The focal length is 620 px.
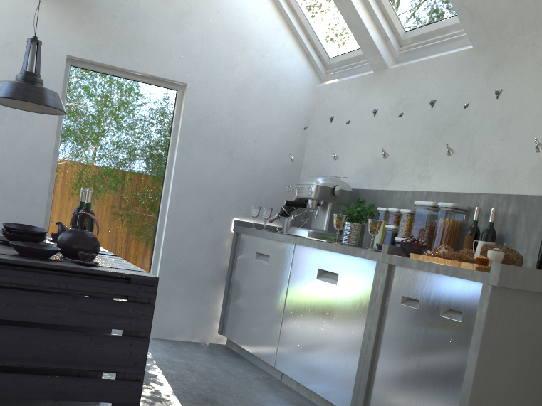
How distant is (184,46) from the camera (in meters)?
5.12

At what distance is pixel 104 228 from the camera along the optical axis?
4.94 metres

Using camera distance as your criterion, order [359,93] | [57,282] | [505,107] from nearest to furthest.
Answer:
[57,282], [505,107], [359,93]

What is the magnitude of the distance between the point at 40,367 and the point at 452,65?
3128 mm

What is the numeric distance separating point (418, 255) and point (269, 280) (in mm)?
1580

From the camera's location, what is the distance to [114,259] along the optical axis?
316 centimetres

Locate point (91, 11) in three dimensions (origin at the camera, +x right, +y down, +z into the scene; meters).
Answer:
(-1.35, -1.46, 4.77)

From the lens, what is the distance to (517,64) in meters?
3.76

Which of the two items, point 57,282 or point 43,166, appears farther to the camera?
point 43,166

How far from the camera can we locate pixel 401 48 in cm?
474

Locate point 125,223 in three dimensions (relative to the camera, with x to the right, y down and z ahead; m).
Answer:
(-1.19, 0.16, 5.02)

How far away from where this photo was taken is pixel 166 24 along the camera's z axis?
504 cm

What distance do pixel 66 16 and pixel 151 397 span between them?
2.93 m

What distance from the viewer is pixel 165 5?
5.04 metres

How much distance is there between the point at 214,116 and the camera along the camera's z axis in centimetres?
526

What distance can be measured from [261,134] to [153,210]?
1.15 m

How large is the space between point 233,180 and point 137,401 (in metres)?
2.93

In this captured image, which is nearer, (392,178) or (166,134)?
(392,178)

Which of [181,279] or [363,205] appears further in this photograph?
[181,279]

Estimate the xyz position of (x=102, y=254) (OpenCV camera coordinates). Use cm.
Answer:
(-92, 28, 332)

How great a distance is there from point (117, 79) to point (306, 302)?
231 centimetres

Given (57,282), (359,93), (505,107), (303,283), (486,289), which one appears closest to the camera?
(57,282)

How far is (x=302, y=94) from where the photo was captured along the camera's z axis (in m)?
5.63
